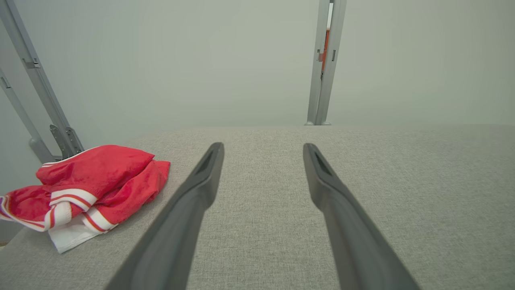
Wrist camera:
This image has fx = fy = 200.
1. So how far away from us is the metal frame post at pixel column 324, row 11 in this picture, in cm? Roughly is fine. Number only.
58
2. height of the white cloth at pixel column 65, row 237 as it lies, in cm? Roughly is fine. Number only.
2
